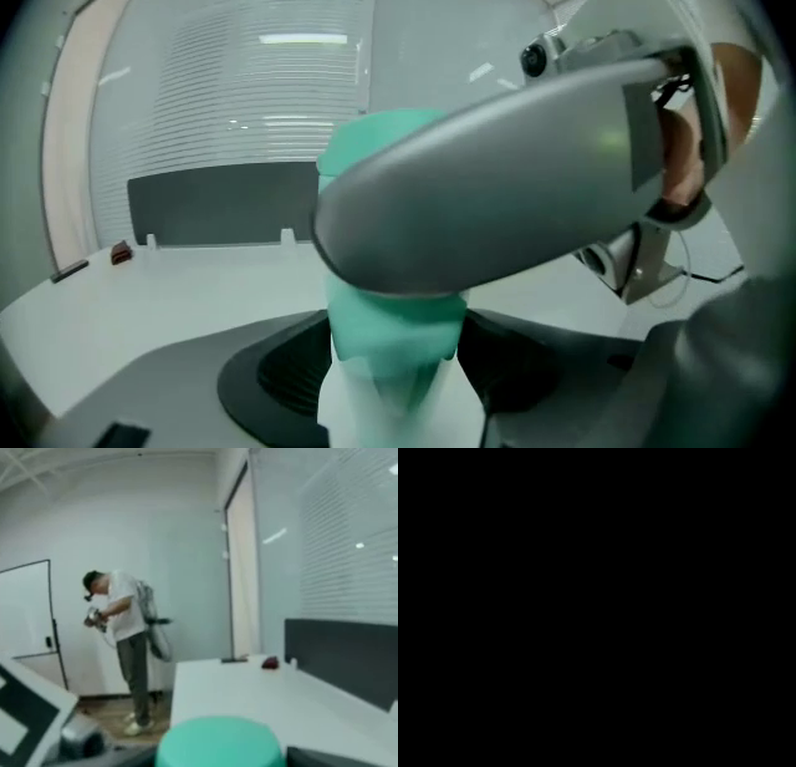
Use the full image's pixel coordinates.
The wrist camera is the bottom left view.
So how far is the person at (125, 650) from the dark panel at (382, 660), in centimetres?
170.4 centimetres

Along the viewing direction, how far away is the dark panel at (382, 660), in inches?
14.8 inches

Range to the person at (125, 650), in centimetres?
159.2 centimetres

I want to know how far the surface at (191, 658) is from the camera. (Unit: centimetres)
234.9 centimetres

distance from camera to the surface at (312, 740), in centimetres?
31.1 centimetres

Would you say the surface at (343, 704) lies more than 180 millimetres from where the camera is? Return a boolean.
True

